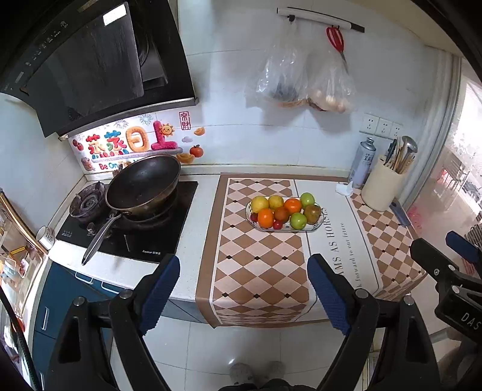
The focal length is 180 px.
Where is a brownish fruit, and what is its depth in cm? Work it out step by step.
Pixel: (312, 212)
Endpoints: (312, 204), (312, 224)
Span in the image = 224 - 204 = 20 px
Actual span ~ 6.6 cm
Depth = focal length * actual span / span in the image = 180 * 6.6 / 20 = 59.4 cm
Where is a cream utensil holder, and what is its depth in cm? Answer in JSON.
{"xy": [380, 189], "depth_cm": 59.2}
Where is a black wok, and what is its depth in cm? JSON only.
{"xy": [139, 189], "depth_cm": 67.3}
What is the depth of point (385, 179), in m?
0.559
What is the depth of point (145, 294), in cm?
7.4
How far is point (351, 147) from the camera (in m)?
0.707
